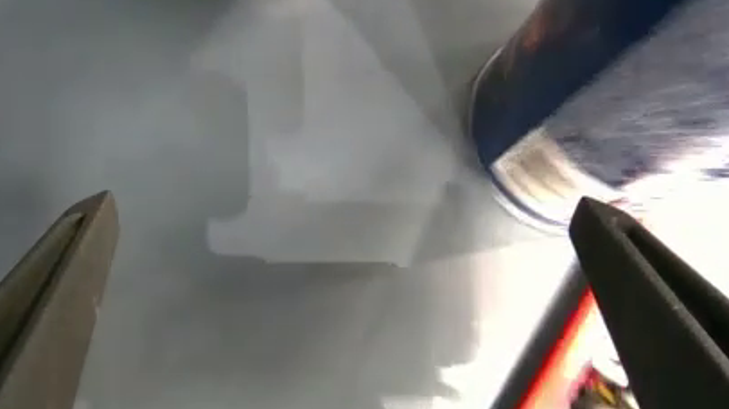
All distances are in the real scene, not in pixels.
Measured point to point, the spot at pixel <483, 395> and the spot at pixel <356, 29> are 13 centimeters apart.
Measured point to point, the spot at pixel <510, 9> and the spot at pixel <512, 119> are 7 centimeters apart.
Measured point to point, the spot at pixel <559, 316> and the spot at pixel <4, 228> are 18 centimeters apart.
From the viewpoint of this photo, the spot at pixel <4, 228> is 18 centimeters away.
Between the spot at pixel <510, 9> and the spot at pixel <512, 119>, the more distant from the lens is the spot at pixel <510, 9>.
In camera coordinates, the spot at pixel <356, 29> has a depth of 20 centimeters.
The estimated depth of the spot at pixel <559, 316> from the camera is 19 centimeters.
